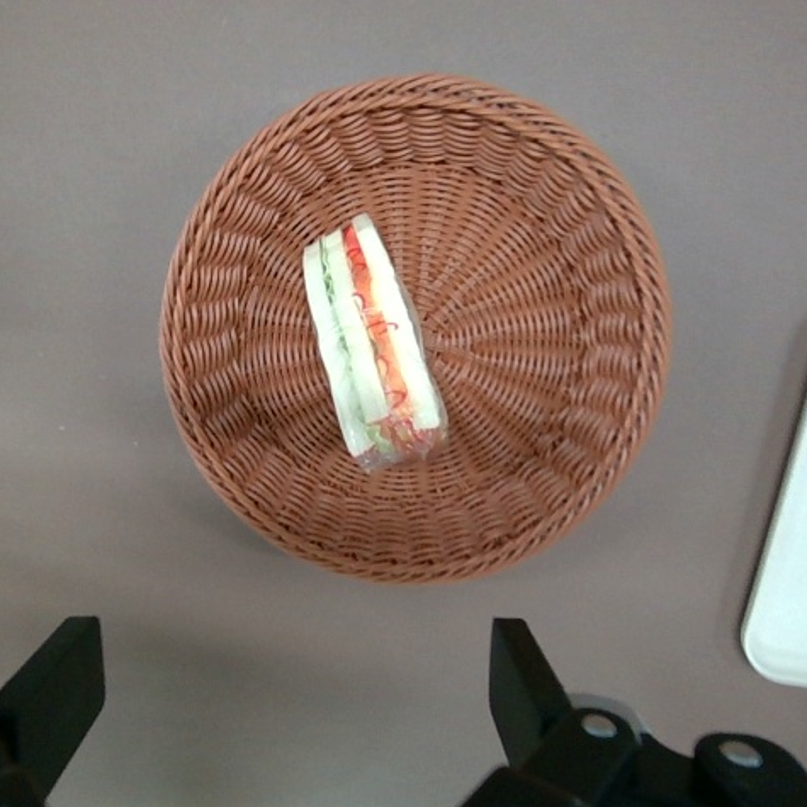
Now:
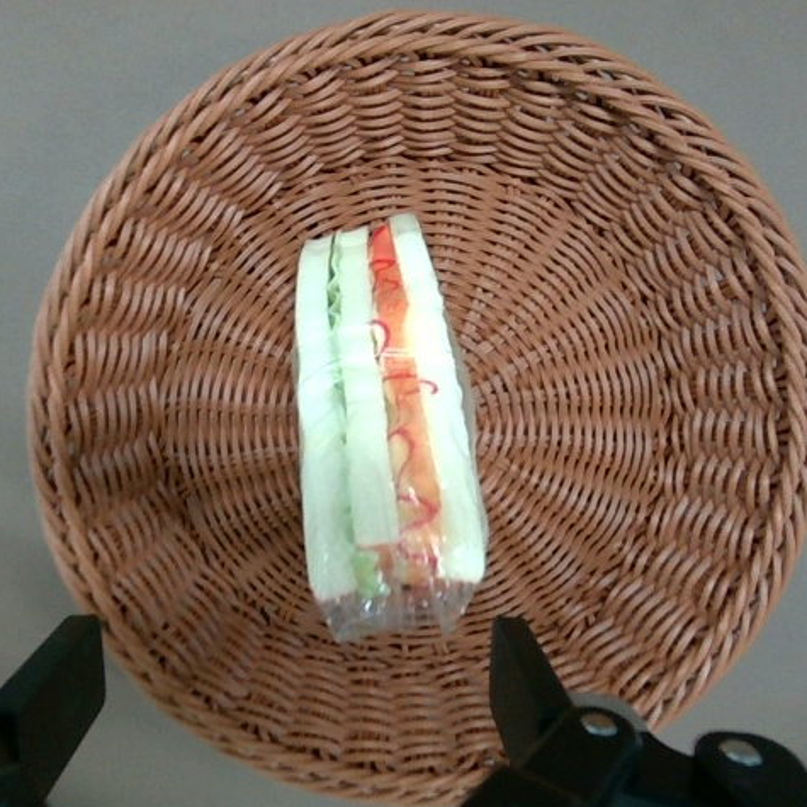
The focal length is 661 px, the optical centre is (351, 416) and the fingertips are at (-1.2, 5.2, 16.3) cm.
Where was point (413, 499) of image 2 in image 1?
[391, 392]
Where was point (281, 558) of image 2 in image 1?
[344, 452]
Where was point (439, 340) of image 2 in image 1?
[395, 296]
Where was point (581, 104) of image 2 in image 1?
[454, 114]
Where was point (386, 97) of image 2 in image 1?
[329, 144]
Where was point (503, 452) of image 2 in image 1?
[468, 348]
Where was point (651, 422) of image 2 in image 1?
[565, 301]
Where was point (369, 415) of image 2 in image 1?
[361, 352]
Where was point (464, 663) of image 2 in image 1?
[480, 491]
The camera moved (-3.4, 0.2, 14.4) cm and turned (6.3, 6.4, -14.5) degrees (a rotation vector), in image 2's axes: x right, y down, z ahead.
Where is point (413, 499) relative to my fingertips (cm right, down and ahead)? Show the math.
Match in image 1: (391, 392)
Lens distortion: small
Corrected for the turn = (391, 392) rotated by (-6.3, -6.4, 14.5) degrees = (313, 466)
Parallax in x = 313 - 413 = -100 px
Pixels from centre = 313 - 351 = -38 px
Depth = (focal length × move right - pixels from centre × move ahead) / parallax = (661 × (-3.4) - (-38) × 14.4) / (-100) = (-2247.4 - (-547.2)) / (-100) = -1700.2 / (-100) = 17.0 cm
Right of the camera = (x - centre x) × depth / focal length = (413 - 351) × 17.0 / 661 = 1.6 cm
Down from the camera = (y - centre y) × depth / focal length = (499 - 416) × 17.0 / 661 = 2.1 cm
Offset = (right, down, depth) - fingertips = (1.6, 2.1, 17.0) - (-1.2, 5.2, 16.3) = (2.8, -3.1, 0.7) cm
Between the fingers? no
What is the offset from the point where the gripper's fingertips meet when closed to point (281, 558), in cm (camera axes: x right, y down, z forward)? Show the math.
Match in image 1: (344, 452)
Lens distortion: small
Corrected for the turn = (344, 452) rotated by (-6.3, -6.4, 14.5) degrees = (252, 513)
Parallax in y = 513 - 558 = -45 px
Pixels from centre = 513 - 416 = 97 px
Depth = (focal length × move down - pixels from centre × move ahead) / parallax = (661 × 0.2 - 97 × 14.4) / (-45) = (132.2 - 1396.8) / (-45) = -1264.6 / (-45) = 28.1 cm
Right of the camera = (x - centre x) × depth / focal length = (281 - 351) × 28.1 / 661 = -3.0 cm
Down from the camera = (y - centre y) × depth / focal length = (558 - 416) × 28.1 / 661 = 6.0 cm
Offset = (right, down, depth) - fingertips = (-3.0, 6.0, 28.1) - (-1.2, 5.2, 16.3) = (-1.8, 0.8, 11.8) cm
Between the fingers? no
